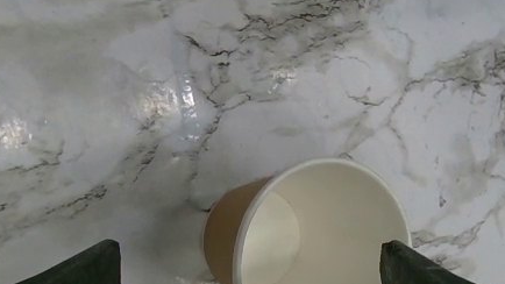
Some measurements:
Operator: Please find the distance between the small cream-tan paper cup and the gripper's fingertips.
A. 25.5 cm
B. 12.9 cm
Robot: B
